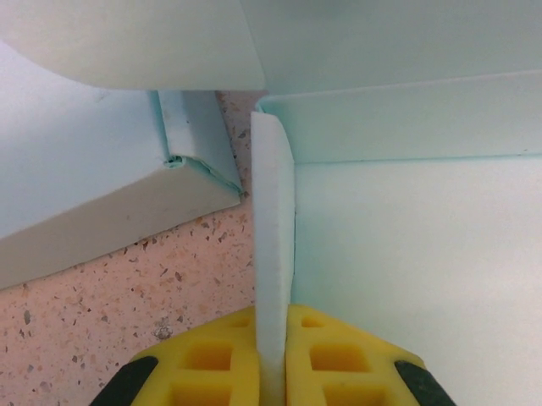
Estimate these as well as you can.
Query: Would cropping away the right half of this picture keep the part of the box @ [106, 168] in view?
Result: Yes.
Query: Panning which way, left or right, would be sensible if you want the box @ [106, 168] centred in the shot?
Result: Left.
